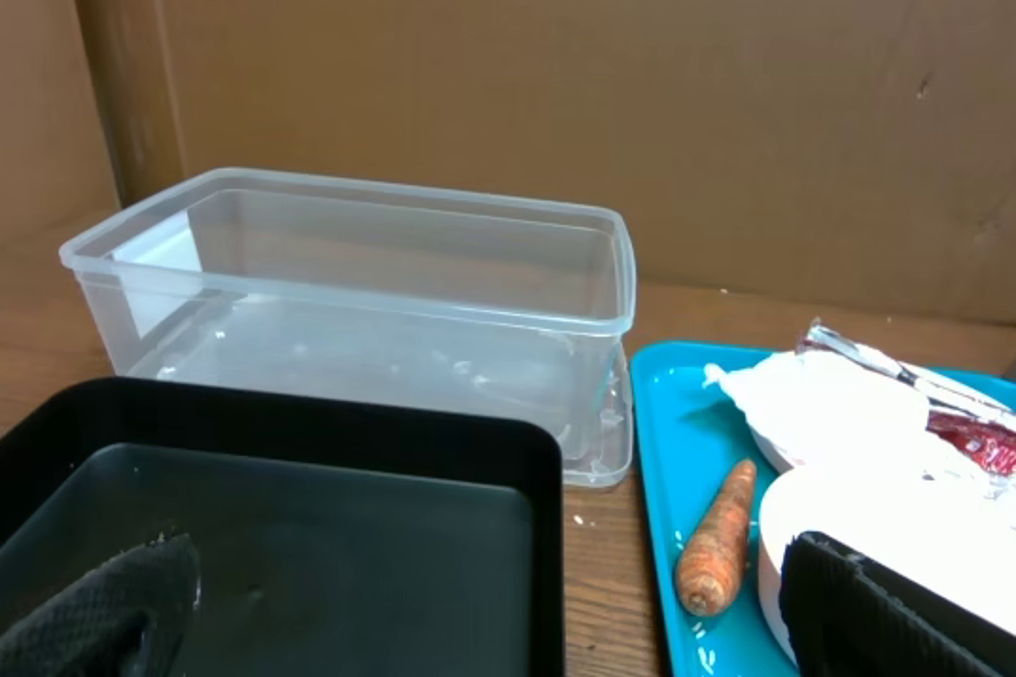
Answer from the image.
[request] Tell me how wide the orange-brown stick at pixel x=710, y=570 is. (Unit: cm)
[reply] approximately 2.3cm
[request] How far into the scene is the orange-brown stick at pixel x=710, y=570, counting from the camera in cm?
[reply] approximately 26.9cm
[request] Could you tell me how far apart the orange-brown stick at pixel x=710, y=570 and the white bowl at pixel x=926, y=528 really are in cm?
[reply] approximately 11.0cm
